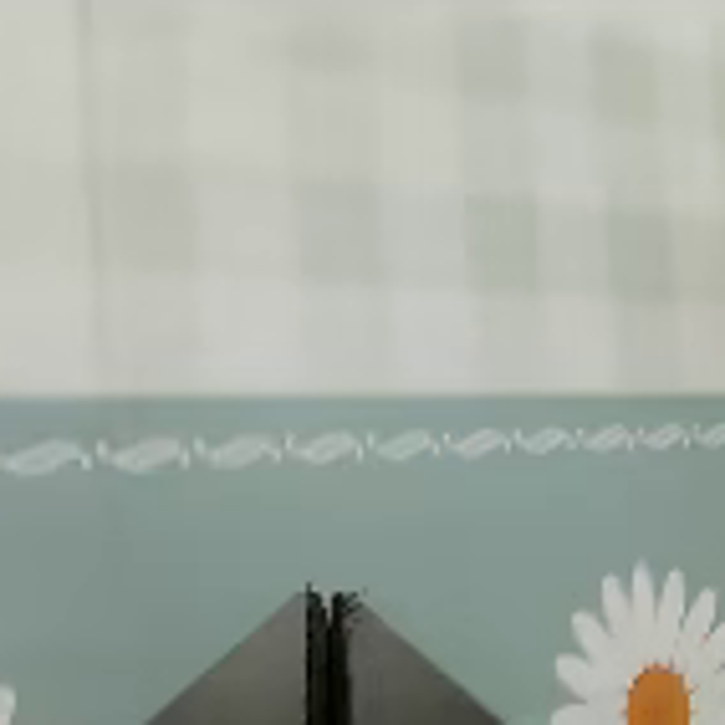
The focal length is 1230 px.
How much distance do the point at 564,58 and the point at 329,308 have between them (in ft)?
0.516

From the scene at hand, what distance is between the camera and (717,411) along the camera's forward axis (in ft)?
1.726

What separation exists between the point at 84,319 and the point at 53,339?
0.012 m

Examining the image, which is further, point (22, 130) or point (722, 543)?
point (722, 543)

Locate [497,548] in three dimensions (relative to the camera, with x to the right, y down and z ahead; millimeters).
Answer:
(50, 69, 451)

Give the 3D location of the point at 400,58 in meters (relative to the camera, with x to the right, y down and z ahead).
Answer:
(0.014, -0.110, 0.453)

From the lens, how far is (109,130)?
38.5cm

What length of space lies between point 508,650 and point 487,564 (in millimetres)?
33

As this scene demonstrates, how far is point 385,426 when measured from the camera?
43.0cm

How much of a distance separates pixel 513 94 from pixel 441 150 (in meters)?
0.045

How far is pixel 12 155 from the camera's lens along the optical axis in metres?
0.367

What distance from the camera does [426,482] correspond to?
0.437m

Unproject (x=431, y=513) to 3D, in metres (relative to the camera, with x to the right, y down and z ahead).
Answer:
(0.025, 0.054, 0.437)

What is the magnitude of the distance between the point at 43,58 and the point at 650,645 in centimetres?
31.6

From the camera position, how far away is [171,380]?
38.7cm

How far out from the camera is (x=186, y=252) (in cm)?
39.5

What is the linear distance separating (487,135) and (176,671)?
0.231 m

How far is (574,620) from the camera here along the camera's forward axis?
1.533 ft

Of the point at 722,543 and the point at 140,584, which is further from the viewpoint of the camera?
the point at 722,543

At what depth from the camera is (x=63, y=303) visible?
1.214 feet
